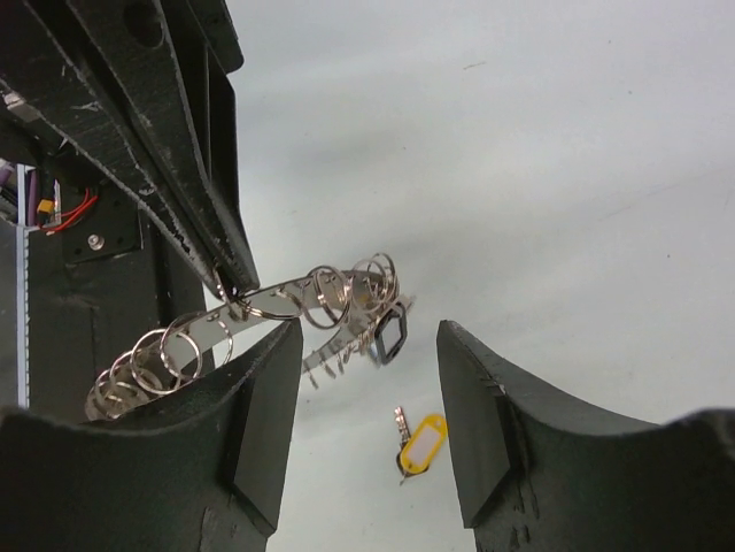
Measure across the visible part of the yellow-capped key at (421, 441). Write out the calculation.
Actual size ~ 2.3 cm
Edge pixels: (411, 436), (437, 451)
Size in pixels = sqrt((437 - 411)**2 + (451 - 436)**2) = 30 px
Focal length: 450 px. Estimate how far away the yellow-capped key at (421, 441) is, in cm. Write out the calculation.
Distance = focal length * actual size / size in pixels = 450 * 2.3 / 30 = 34.5 cm
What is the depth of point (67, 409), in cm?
37.7
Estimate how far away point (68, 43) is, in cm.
10.3
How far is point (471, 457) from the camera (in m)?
0.099
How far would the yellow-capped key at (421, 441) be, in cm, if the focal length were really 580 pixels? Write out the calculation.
Distance = focal length * actual size / size in pixels = 580 * 2.3 / 30 = 44.5 cm
